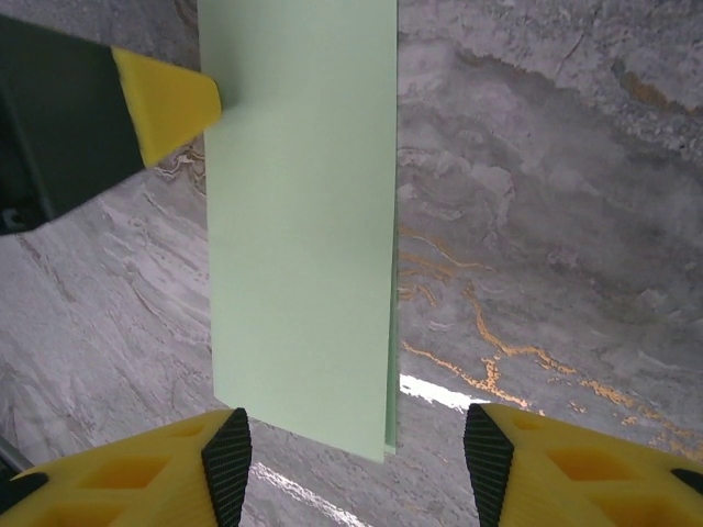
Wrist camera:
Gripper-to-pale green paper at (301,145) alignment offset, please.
0.8 inches to the left; 1.7 inches up
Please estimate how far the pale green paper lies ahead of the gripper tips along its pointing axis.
3.8 inches
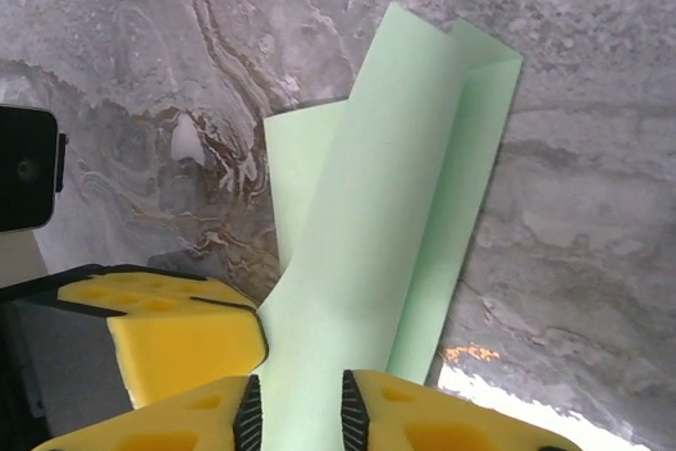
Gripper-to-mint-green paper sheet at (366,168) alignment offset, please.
0.6 inches to the right; 1.1 inches up
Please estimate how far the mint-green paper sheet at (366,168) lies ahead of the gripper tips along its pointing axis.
1.7 inches
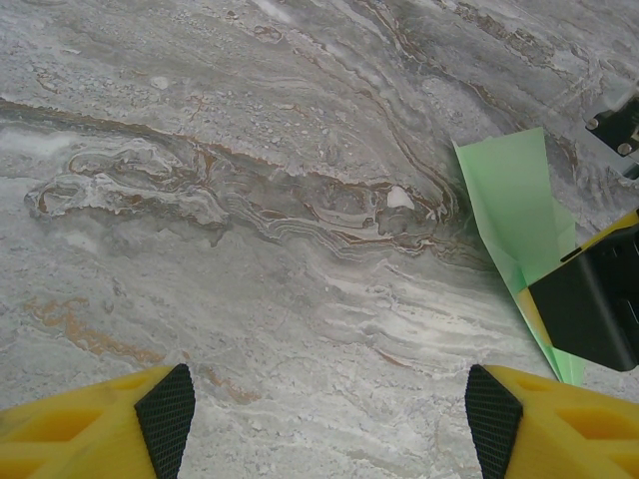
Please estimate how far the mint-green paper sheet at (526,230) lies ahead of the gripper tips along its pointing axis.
7.8 inches
